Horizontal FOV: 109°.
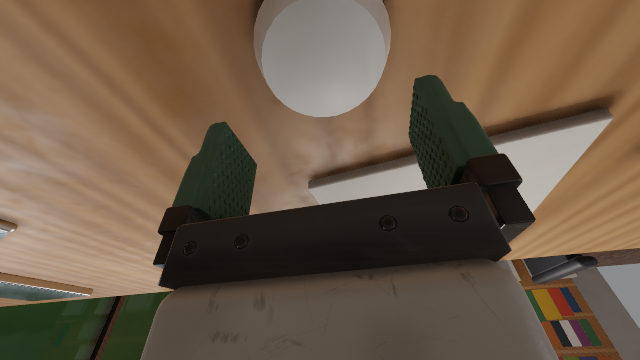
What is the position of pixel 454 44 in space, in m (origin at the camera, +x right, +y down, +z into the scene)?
(0.096, -0.096, 0.164)

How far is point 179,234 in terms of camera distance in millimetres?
77

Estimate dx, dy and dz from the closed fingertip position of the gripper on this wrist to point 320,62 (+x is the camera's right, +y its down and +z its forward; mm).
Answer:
(-1, -39, 4)

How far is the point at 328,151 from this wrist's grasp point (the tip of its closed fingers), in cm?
12.3

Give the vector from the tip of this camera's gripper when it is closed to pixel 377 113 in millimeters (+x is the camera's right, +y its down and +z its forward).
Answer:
(52, -33, 83)

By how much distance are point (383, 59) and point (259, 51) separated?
0.247ft

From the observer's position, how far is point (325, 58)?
0.430ft

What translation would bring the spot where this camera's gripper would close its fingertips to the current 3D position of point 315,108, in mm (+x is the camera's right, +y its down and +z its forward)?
(-4, -22, 34)

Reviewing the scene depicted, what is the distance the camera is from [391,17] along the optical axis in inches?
5.87

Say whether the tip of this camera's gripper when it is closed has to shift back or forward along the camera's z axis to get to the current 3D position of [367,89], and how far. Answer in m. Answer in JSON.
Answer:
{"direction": "forward", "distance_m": 0.027}

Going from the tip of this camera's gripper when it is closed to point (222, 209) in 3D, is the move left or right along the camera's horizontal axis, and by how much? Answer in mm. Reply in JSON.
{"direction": "left", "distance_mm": 45}

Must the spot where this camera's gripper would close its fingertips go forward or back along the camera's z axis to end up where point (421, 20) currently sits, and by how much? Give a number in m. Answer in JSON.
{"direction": "forward", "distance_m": 0.023}

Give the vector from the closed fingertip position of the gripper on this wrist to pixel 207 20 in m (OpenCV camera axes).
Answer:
(-0.073, -0.073, 0.019)

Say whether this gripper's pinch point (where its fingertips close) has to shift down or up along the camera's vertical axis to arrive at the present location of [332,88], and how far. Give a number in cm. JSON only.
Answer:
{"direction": "up", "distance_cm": 3.0}

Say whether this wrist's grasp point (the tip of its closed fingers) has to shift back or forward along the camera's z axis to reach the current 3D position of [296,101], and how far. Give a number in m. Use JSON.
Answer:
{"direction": "forward", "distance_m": 0.030}

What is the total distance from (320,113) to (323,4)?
0.067 metres

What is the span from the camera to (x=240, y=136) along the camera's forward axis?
22.9 cm

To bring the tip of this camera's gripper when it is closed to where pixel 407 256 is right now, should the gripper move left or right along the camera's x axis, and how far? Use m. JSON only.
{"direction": "right", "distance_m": 0.020}

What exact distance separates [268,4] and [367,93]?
0.078 m

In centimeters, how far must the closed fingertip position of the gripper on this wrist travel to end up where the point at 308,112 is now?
4.7
